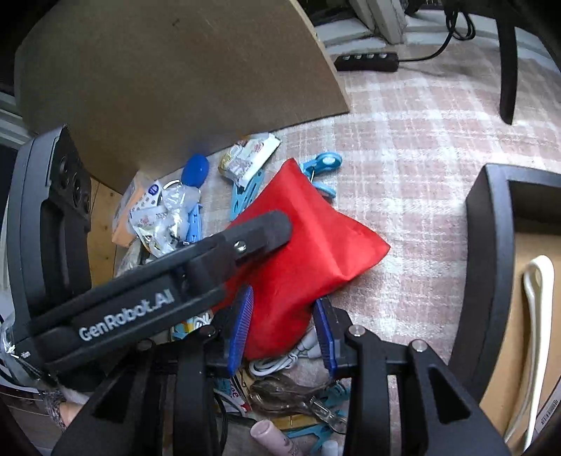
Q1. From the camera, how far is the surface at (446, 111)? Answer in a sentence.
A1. The depth of the surface at (446, 111) is 10.4cm.

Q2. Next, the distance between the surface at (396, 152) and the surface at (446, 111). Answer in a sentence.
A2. A straight line from the surface at (396, 152) to the surface at (446, 111) would be 6.0cm long.

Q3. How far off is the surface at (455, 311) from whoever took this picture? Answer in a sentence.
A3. Seen from the camera, the surface at (455, 311) lies at a depth of 8.5cm.

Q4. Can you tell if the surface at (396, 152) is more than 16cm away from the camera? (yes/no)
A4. No.

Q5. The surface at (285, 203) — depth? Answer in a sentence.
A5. The estimated depth of the surface at (285, 203) from the camera is 11.6cm.

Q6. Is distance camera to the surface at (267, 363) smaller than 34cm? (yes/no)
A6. Yes.

